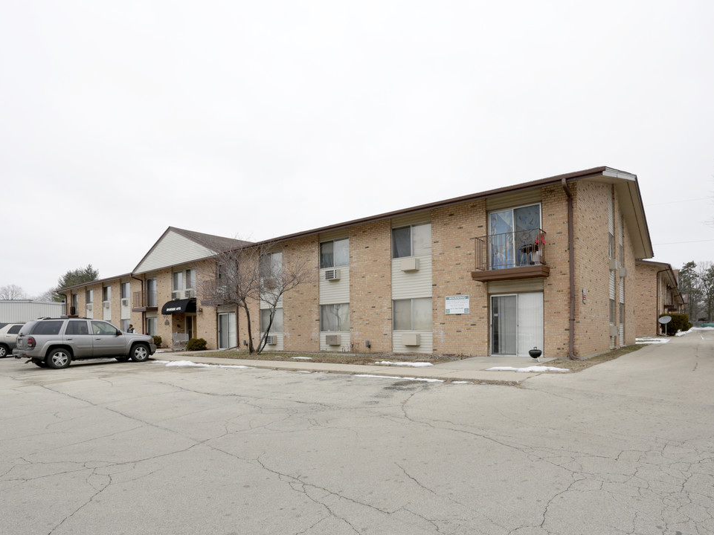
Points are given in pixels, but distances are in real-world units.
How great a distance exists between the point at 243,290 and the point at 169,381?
27.0 ft

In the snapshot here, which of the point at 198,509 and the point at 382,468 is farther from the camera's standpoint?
the point at 382,468

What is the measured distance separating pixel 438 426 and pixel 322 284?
14.6 meters

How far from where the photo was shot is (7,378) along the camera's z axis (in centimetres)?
1310

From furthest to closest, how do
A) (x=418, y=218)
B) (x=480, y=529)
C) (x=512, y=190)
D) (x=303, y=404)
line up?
1. (x=418, y=218)
2. (x=512, y=190)
3. (x=303, y=404)
4. (x=480, y=529)

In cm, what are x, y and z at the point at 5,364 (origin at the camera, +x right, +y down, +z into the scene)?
(-1327, 367, 1831)

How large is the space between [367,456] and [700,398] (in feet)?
19.6

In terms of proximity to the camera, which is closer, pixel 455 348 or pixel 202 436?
pixel 202 436

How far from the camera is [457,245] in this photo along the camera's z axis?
16.0 meters

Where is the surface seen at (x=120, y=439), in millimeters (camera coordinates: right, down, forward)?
(-2921, 2133, 5972)

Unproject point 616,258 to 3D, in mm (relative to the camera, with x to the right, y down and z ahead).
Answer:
(10606, -376, 19412)

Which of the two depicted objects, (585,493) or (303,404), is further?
(303,404)

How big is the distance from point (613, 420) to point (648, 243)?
2350cm

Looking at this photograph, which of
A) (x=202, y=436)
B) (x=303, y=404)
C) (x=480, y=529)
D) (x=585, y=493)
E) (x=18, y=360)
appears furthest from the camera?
(x=18, y=360)

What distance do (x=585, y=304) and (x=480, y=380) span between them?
22.2 feet

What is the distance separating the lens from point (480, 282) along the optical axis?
1520 centimetres

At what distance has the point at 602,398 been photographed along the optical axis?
25.2 feet

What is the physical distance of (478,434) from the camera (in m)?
5.71

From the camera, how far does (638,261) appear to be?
3170 cm

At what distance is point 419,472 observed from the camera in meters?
4.44

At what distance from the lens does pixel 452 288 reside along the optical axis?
628 inches

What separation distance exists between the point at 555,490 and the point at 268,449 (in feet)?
9.72

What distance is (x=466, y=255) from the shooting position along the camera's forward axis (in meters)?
15.7
